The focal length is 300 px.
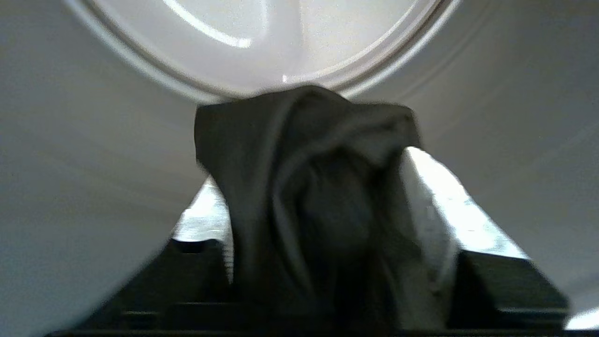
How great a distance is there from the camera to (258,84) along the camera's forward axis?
20.94 inches

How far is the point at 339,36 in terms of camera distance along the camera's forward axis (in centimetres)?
53.6

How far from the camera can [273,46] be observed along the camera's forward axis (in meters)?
0.531

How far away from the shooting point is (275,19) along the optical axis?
1.703 ft

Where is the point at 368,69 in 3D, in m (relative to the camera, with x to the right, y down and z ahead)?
(0.119, -0.179, 0.547)

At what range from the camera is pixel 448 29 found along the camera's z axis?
0.507 m

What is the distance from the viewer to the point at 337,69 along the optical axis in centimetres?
55.5

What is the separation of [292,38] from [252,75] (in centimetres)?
9.6

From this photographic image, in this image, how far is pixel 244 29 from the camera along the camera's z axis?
1.683 feet

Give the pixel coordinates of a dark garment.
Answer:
(300, 155)

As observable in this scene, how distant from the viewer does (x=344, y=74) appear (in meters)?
0.554

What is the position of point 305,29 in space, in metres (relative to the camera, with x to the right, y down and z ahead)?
(0.005, -0.241, 0.528)
